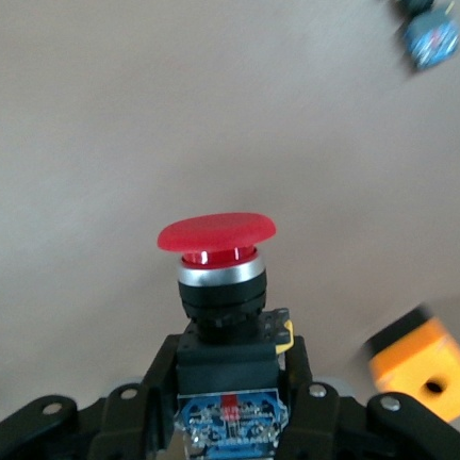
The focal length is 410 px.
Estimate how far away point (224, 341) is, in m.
0.136
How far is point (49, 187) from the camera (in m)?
0.413
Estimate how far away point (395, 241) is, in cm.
40.8
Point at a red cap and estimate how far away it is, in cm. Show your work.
Pixel: (217, 241)
Edges: (159, 246), (271, 235)
Apparent size = √((271 - 159)² + (246 - 235)²) = 113 px
Actual size ≈ 3.8 cm
Depth = focal length · actual size / apparent size = 410 · 3.8 / 113 = 13.8 cm
